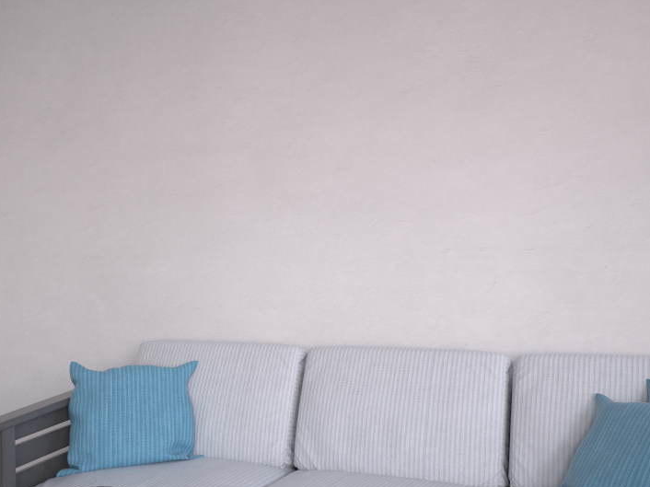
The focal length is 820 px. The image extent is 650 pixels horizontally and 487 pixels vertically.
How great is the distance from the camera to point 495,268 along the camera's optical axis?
8.57 feet

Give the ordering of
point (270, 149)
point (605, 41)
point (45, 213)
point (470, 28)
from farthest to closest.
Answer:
point (45, 213) → point (270, 149) → point (470, 28) → point (605, 41)

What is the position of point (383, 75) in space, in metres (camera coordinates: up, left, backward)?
(0.57, -0.20, -2.76)

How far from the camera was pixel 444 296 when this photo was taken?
268 cm

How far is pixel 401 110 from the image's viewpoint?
2.73 meters

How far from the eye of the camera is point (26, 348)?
3407 mm

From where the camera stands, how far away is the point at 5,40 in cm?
344

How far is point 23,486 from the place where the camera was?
2.50 metres

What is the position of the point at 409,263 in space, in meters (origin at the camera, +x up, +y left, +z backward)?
(-0.07, -0.28, -2.73)

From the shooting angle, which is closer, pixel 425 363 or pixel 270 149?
pixel 425 363

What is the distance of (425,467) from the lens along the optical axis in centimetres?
238

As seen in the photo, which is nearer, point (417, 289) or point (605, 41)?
point (605, 41)

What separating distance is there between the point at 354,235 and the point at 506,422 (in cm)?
81

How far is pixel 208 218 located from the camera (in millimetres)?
3040

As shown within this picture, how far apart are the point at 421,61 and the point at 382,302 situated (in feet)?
2.67

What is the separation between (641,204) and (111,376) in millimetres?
1727

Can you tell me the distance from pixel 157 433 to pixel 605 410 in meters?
1.34

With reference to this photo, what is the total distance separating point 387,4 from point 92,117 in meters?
1.29

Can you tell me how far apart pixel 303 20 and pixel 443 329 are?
1178mm

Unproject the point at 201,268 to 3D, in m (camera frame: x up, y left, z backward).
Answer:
(-0.09, 0.47, -3.06)

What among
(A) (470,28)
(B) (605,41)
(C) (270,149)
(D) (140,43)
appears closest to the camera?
(B) (605,41)

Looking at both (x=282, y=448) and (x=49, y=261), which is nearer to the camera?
(x=282, y=448)

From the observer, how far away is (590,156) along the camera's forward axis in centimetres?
249
